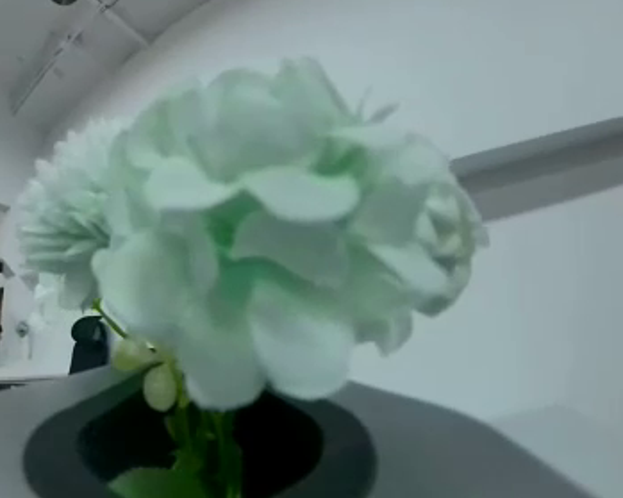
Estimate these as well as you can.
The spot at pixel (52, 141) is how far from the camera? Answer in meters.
~1.601 m
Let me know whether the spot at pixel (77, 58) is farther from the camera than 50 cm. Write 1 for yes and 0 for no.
1
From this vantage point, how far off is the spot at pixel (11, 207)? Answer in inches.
~54.1 in
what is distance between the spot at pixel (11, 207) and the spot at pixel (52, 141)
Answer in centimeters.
~75.9 cm
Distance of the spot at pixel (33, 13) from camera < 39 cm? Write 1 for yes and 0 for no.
0
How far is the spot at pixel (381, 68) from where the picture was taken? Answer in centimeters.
~83.7 cm
